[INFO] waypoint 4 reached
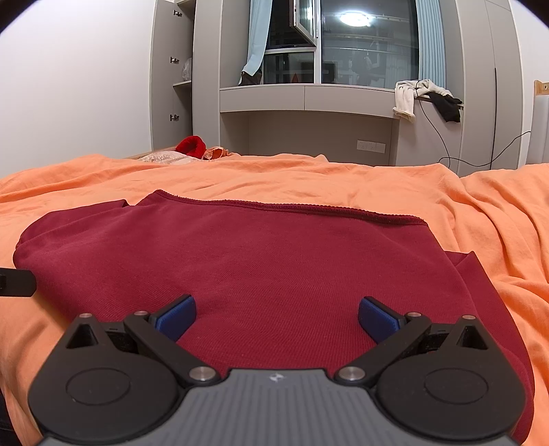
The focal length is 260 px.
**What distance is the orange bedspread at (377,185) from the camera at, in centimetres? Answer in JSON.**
{"value_cm": 50.5}

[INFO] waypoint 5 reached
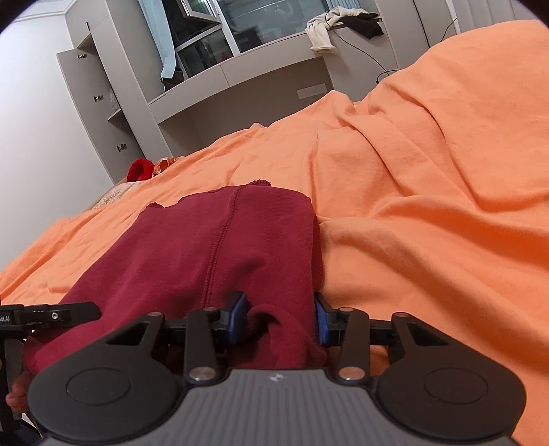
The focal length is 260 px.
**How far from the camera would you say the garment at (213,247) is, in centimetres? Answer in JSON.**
{"value_cm": 16.0}

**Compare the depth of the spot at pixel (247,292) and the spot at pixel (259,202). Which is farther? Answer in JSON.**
{"value": "spot at pixel (259,202)"}

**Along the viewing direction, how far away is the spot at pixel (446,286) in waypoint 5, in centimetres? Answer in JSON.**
{"value_cm": 11.2}

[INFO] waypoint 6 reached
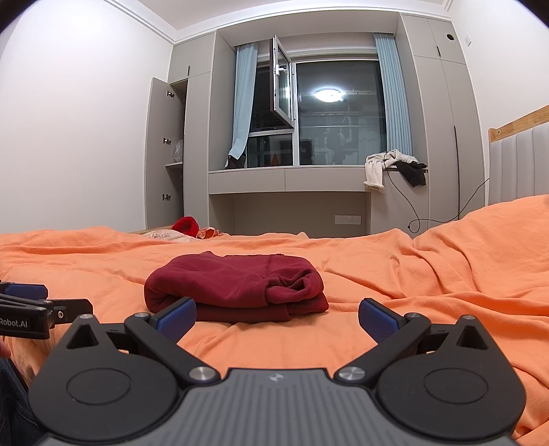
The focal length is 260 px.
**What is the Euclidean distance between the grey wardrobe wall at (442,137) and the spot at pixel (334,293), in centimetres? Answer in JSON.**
{"value_cm": 194.8}

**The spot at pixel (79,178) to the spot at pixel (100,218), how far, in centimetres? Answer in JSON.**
{"value_cm": 38.5}

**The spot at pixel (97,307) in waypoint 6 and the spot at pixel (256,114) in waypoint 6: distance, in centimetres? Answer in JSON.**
{"value_cm": 287.8}

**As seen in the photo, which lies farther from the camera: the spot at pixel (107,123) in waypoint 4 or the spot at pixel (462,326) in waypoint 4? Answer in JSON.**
{"value": "spot at pixel (107,123) in waypoint 4"}

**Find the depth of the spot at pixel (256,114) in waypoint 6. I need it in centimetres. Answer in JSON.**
{"value_cm": 270.8}

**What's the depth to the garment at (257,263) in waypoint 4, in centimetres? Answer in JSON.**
{"value_cm": 21.4}

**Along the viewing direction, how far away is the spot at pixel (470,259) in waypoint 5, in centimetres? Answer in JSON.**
{"value_cm": 12.2}

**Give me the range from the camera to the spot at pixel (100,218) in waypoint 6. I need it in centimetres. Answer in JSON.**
{"value_cm": 168.3}

